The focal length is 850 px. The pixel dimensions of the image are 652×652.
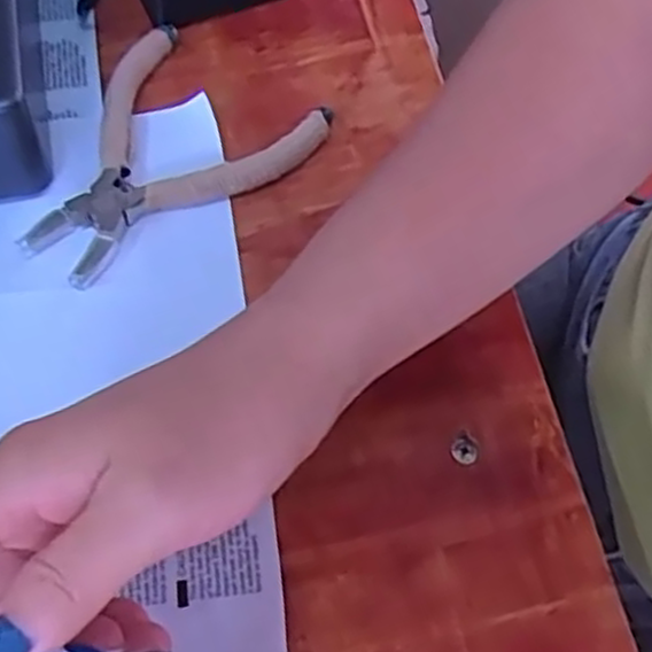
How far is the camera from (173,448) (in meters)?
0.192

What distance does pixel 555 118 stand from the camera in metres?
0.267

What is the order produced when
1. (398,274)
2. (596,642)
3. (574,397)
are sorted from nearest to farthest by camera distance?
(398,274), (596,642), (574,397)

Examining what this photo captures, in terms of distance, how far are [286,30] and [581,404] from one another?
0.220 metres

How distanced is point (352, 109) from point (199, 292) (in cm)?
10.9

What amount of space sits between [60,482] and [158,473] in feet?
0.082

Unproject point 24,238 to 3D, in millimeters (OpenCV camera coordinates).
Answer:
(-116, -34, 321)

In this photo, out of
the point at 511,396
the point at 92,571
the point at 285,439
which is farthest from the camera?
the point at 511,396

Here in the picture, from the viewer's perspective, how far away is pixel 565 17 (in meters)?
0.278

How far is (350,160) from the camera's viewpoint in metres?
0.359

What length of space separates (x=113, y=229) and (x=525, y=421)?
170mm

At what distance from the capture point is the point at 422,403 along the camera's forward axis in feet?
0.993

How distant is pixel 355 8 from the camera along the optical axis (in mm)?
405

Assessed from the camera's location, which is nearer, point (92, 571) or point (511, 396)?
point (92, 571)

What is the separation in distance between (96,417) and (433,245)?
103 mm

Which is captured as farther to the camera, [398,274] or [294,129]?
[294,129]

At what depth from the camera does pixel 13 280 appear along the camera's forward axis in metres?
0.317

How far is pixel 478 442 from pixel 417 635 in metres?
0.071

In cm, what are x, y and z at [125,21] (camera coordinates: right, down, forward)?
(-9.3, -14.1, 39.4)

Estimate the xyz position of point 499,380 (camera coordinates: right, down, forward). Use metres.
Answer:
(0.063, 0.020, 0.310)

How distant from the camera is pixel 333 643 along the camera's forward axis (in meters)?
0.262

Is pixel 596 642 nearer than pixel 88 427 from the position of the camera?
No

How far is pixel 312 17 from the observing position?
1.311 feet
